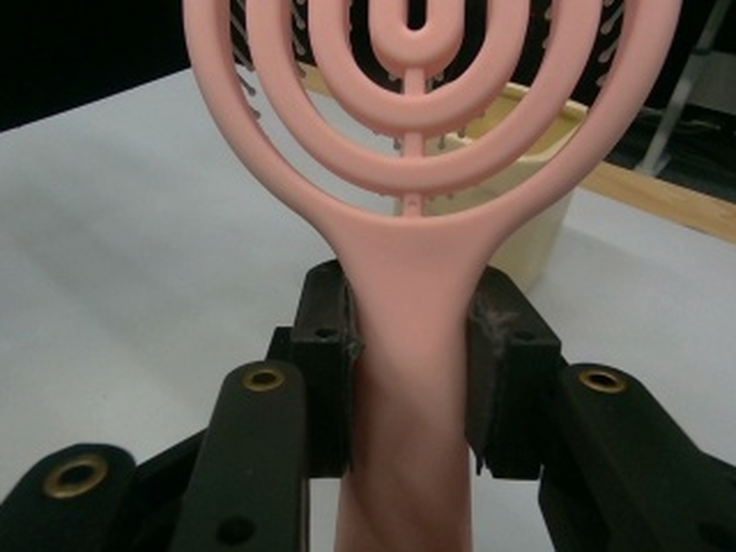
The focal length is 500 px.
Estimate the camera's range to the point at (668,378). I need it in inches. Reply in plain English.
Answer: From the lens, the point at (668,378) is about 10.8 inches away.
Estimate the camera's range to the point at (424,129). I need it in inches. Reply in plain English.
Answer: Measured from the camera, the point at (424,129) is 3.2 inches away.
How much distance separates the camera from the point at (373,320) (inches)? Reply in plain English.
Answer: The point at (373,320) lies at roughly 3.4 inches from the camera.
The point at (721,261) to the point at (219,456), how far (inches)? Reply in plain English.
Answer: The estimated distance from the point at (219,456) to the point at (721,261) is 15.5 inches.
Estimate depth: the point at (169,267). I need it in inches. Reply in plain English.
Answer: From the viewpoint of this photo, the point at (169,267) is 13.0 inches away.
The point at (668,378) and the point at (373,320): distance (inches)? Reply in plain English.
Answer: The direct distance between the point at (668,378) and the point at (373,320) works out to 10.0 inches.
